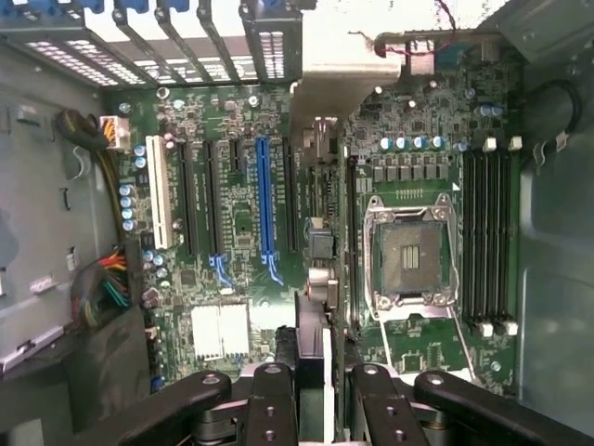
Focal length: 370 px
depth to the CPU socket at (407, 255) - 12 inches
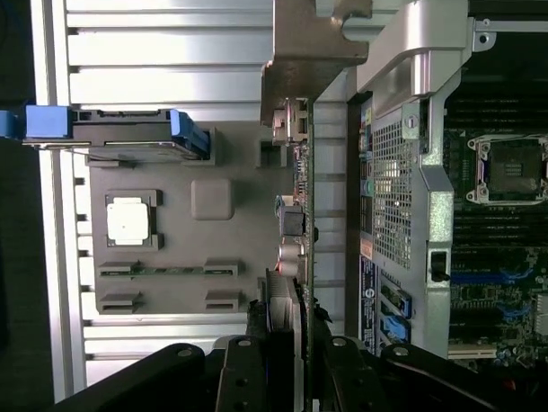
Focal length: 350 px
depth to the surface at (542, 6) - 9 inches
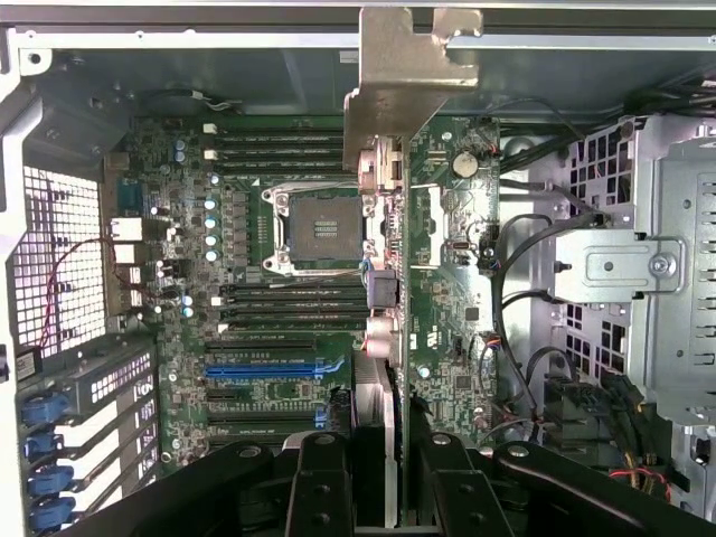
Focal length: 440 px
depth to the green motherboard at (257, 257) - 14 inches
